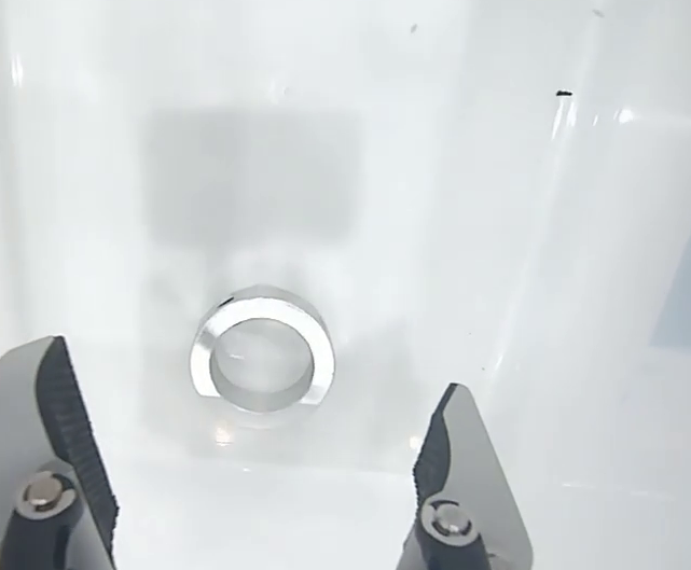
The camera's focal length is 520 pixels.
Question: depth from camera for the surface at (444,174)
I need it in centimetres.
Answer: 18.1 cm

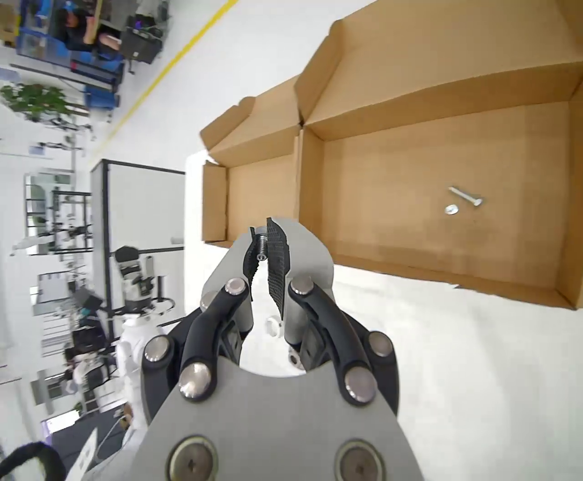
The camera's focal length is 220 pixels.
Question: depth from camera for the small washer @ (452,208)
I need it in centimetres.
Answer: 26.6 cm

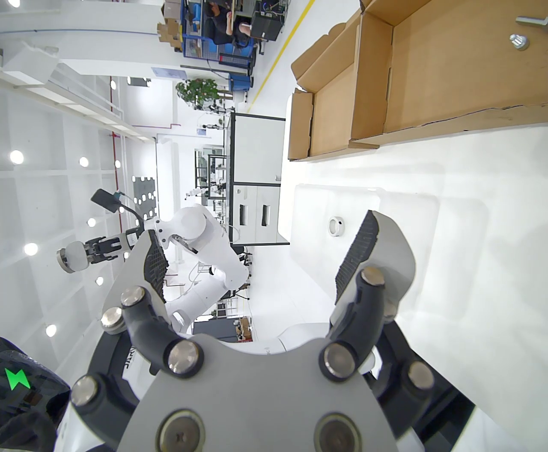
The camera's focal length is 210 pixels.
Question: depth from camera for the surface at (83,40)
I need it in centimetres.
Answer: 320.8 cm

